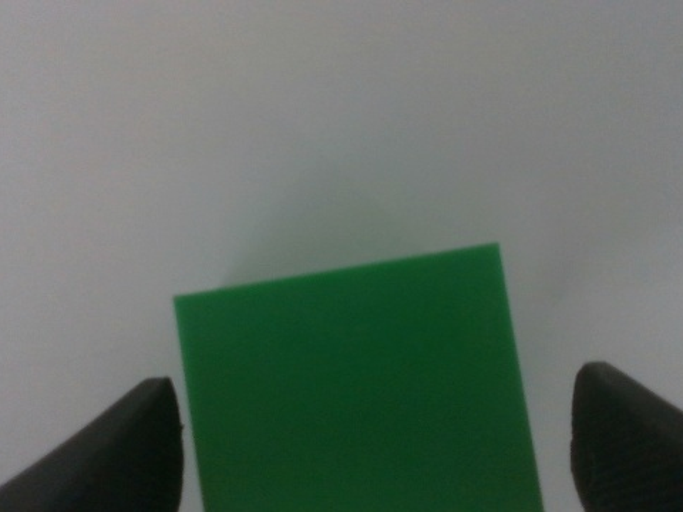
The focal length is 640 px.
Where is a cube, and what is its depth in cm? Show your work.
Pixel: (355, 384)
Edge pixels: (193, 427), (520, 376)
Apparent size = sqrt((520 - 193)^2 + (427 - 376)^2) = 331 px
Actual size: about 5.6 cm
Distance from the camera = focal length * actual size / apparent size = 640 * 5.6 / 331 = 10.8 cm
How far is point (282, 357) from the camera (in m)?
0.105
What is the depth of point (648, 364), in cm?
16.0
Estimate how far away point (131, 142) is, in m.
0.153
